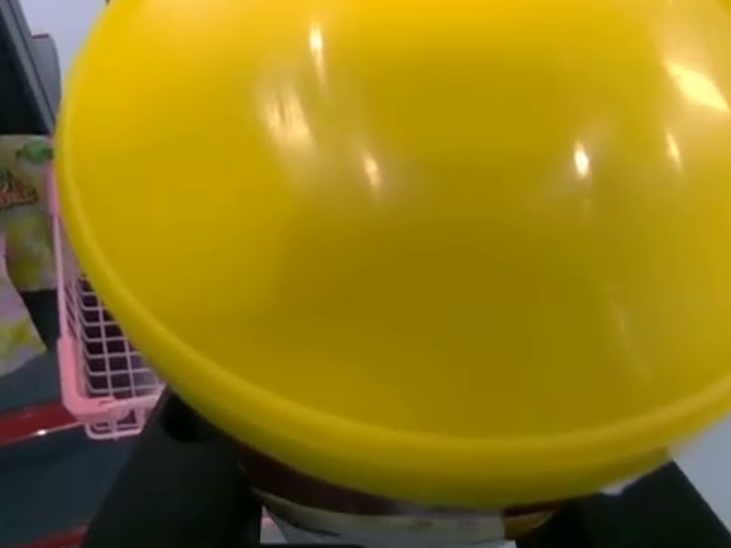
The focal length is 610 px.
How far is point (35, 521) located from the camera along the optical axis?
987 millimetres

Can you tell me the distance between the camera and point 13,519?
3.223ft

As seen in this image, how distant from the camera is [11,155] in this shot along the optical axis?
0.686m

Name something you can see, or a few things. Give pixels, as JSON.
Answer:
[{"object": "maroon can", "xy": [447, 192]}]

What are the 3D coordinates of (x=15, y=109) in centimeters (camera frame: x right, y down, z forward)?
(-41.2, -19.4, 69.5)

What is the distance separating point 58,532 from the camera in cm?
98.6

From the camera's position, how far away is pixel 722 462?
4.614 feet

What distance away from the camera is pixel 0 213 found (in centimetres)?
70.8

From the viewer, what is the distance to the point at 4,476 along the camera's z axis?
1.009 meters

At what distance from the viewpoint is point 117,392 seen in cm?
56.2
